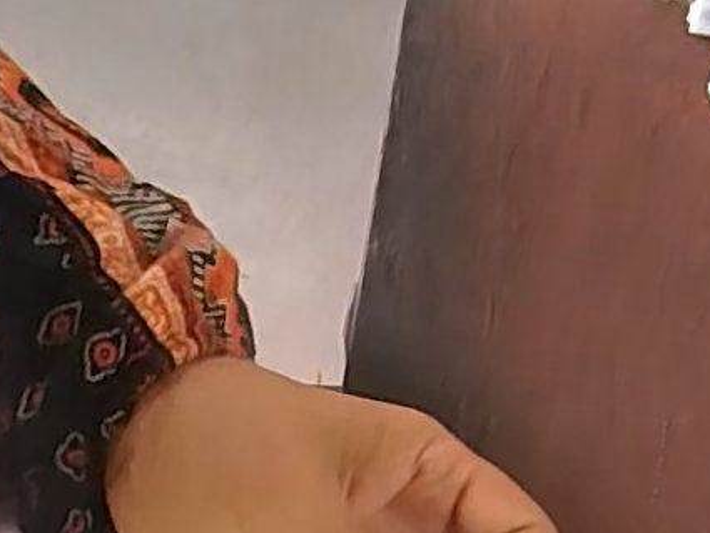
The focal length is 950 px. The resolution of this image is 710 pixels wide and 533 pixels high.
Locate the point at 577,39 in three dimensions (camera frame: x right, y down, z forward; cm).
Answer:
(9.6, -9.7, 40.6)

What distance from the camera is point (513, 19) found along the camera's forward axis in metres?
0.413

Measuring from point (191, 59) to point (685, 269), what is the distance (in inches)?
43.73

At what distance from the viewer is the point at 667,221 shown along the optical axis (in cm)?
37.0

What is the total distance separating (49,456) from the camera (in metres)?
0.262

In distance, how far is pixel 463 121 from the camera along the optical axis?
39.4cm

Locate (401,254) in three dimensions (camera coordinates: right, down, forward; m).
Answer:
(0.019, -0.004, 0.370)

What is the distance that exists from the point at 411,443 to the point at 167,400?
6.5 centimetres

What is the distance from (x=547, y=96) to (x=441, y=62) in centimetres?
4.6

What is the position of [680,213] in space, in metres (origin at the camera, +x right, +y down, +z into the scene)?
(0.131, -0.022, 0.372)

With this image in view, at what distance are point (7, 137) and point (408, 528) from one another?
0.173 m

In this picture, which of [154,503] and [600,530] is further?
[600,530]

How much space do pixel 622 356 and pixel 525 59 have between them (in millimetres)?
138

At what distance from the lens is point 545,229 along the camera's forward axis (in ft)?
1.229

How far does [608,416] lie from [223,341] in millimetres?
144

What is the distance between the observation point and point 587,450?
325 millimetres

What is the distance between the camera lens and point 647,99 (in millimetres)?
395

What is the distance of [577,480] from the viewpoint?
0.320m

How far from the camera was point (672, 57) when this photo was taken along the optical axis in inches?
15.70
